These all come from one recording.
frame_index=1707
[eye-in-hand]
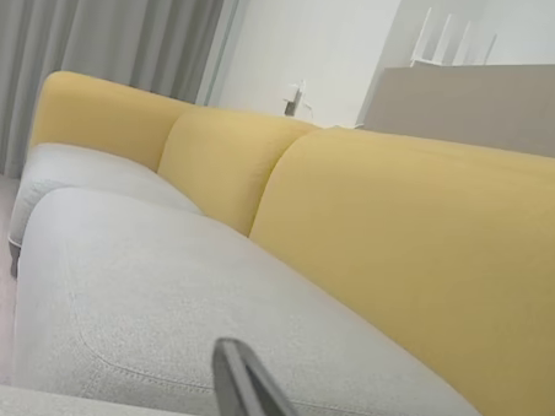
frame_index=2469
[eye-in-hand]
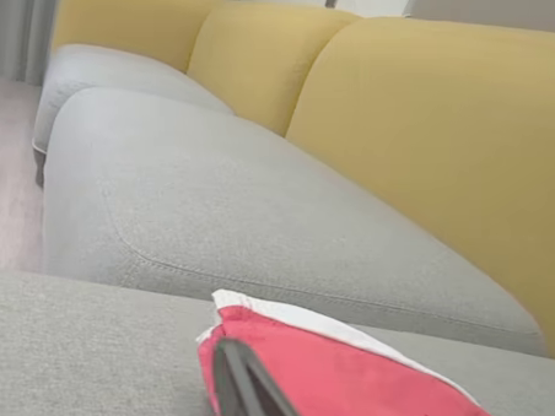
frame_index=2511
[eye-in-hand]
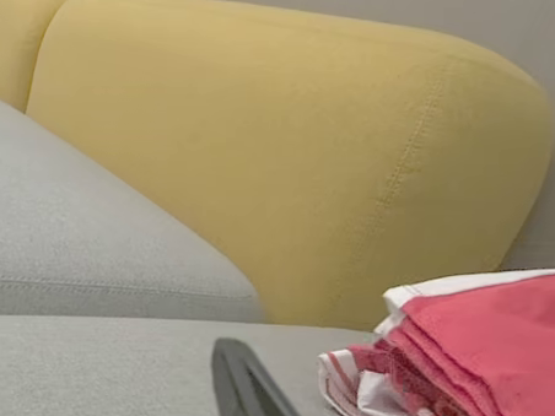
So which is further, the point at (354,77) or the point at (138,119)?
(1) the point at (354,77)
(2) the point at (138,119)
2

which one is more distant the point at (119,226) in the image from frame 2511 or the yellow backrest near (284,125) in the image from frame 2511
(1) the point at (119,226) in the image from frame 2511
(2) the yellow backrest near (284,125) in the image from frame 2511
2

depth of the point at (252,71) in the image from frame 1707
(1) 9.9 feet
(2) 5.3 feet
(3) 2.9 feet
1

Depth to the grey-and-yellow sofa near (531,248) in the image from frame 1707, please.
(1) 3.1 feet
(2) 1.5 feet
1

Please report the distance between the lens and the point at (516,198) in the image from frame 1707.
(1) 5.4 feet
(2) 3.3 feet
2

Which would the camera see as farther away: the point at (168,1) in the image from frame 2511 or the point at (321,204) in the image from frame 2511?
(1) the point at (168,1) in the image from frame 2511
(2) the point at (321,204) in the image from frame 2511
1

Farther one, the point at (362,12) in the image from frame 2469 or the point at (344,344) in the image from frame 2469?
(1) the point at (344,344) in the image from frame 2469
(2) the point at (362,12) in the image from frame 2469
2

